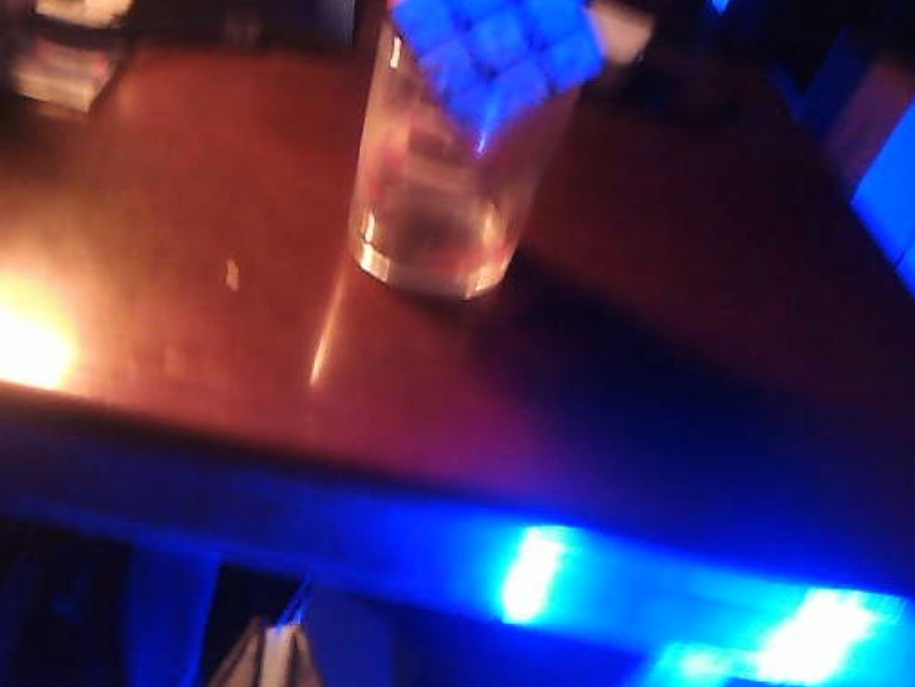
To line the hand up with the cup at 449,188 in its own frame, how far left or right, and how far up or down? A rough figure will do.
right 0.04 m, down 0.03 m
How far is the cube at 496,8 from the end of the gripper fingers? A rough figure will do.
0.24 m
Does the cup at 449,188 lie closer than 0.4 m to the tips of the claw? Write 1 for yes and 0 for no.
1
